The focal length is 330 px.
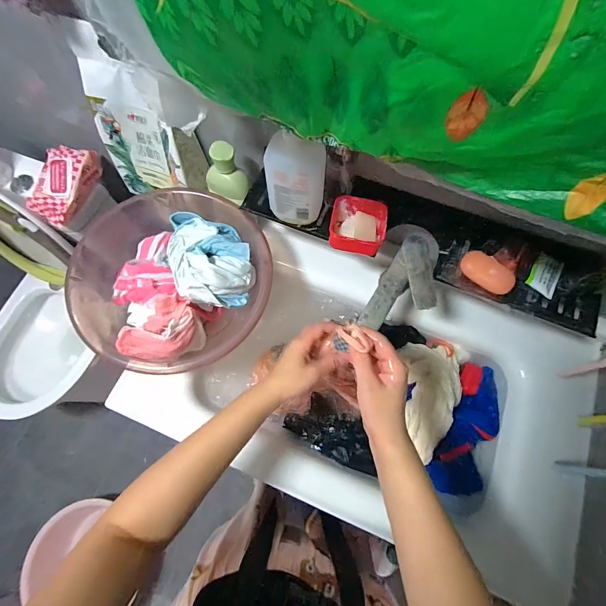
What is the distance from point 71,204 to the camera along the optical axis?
0.771 m

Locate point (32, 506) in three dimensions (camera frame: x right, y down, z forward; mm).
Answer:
(-1087, 817, 1329)

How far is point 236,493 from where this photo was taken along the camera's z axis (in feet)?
3.643

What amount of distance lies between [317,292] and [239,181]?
26.8 cm

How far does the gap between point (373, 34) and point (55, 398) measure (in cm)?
121.5

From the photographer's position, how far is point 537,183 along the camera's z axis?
274 mm

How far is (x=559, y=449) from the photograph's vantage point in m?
0.572

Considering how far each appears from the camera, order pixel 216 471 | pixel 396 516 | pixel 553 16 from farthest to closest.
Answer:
1. pixel 216 471
2. pixel 396 516
3. pixel 553 16

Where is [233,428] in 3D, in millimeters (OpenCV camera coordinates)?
(-83, 151, 397)

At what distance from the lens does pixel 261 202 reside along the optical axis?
585mm

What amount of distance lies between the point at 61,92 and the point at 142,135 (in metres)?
0.498

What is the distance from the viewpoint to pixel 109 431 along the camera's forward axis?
1439 mm

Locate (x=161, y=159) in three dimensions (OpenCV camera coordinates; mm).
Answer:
(-277, -280, 647)

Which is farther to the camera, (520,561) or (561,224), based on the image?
(520,561)

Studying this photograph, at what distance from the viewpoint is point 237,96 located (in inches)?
11.44

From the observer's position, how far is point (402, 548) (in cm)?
34.2

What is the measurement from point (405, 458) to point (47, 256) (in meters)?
1.178

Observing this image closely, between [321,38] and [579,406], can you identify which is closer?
[321,38]

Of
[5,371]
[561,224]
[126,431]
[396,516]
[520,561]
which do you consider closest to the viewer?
[561,224]

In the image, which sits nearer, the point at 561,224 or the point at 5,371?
the point at 561,224

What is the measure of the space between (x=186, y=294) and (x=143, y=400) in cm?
23.6

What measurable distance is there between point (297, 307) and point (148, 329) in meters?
0.297

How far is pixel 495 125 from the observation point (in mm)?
226
